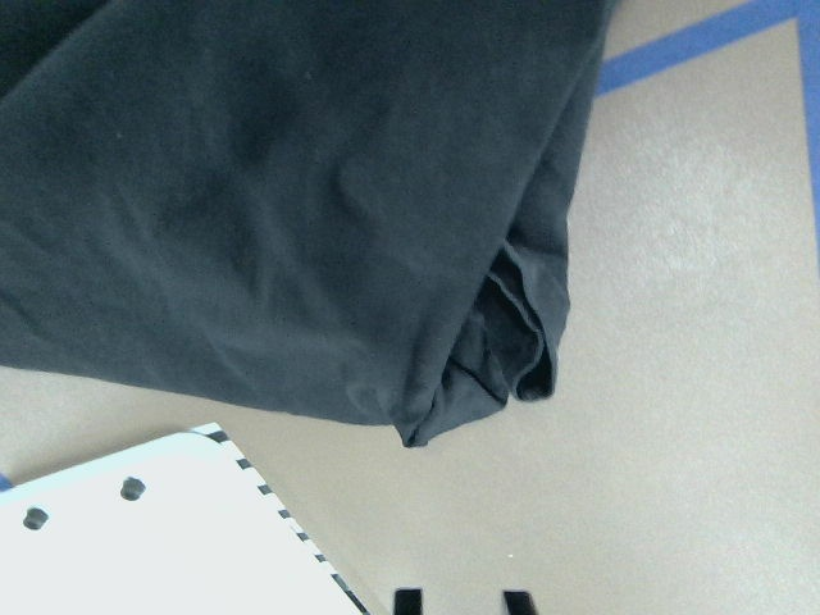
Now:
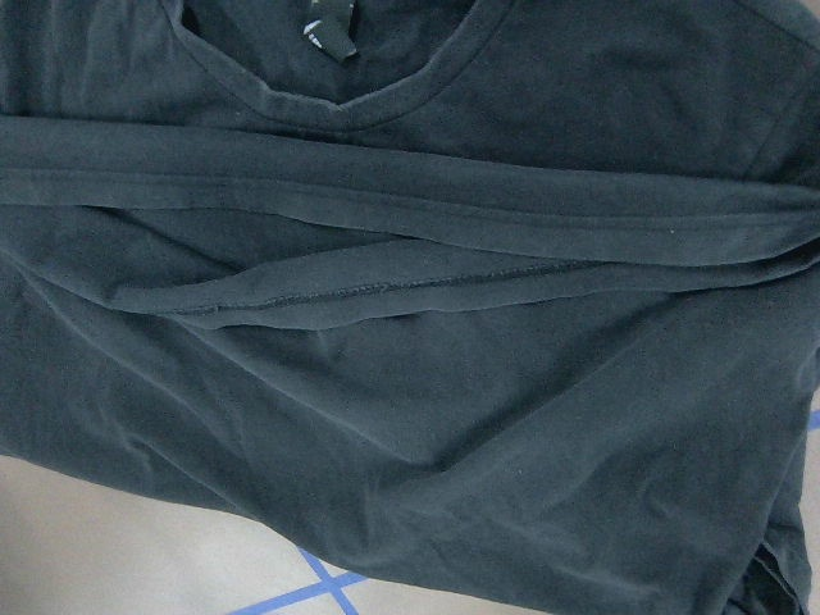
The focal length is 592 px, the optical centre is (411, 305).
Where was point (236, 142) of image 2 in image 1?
out of view
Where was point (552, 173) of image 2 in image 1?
out of view
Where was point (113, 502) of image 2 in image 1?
out of view
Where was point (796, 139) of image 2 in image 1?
out of view
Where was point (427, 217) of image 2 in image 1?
out of view
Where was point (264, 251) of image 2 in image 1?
out of view
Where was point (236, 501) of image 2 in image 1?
out of view
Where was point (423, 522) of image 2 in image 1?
out of view
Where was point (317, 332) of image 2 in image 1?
out of view
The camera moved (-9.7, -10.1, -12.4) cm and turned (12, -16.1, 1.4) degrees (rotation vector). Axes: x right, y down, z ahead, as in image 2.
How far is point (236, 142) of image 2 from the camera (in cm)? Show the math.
Same point in image 1: out of view, so can't triangulate
Depth: about 32.8 cm
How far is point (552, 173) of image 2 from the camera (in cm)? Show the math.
Same point in image 1: out of view, so can't triangulate
Depth: about 29.0 cm
